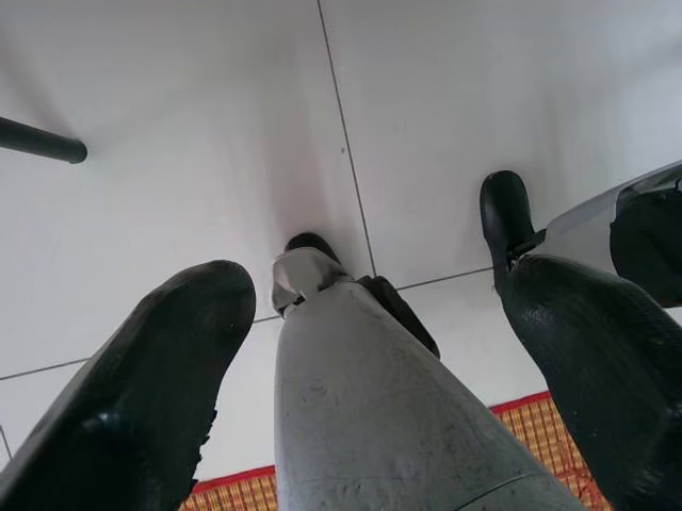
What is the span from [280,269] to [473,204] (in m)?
0.332

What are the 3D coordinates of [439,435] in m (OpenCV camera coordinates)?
(0.024, 0.046, 0.109)

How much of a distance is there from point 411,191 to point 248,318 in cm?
52.7

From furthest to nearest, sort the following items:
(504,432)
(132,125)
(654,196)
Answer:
(132,125) > (654,196) > (504,432)

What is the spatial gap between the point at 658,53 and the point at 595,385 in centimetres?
74.8

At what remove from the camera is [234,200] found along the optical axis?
582 millimetres

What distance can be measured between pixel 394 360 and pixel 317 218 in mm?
466

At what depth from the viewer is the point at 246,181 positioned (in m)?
0.581

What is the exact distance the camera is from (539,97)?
23.73 inches

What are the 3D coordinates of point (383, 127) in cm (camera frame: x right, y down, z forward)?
(5.2, -17.2, 58.9)

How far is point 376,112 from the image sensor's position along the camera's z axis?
0.586 m

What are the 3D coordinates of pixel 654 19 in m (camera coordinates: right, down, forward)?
(0.439, -0.332, 0.612)

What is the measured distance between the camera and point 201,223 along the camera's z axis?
0.581 meters

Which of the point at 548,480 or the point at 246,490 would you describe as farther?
the point at 246,490

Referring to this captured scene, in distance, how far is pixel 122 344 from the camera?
65mm

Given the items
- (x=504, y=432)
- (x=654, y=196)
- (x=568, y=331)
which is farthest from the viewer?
(x=654, y=196)

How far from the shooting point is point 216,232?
1.923 ft

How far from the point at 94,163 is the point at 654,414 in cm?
63.7

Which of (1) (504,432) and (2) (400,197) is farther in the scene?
(2) (400,197)

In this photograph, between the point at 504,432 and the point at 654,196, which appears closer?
the point at 504,432

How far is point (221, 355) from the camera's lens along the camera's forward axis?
86mm

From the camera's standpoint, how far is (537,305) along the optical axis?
0.288 ft
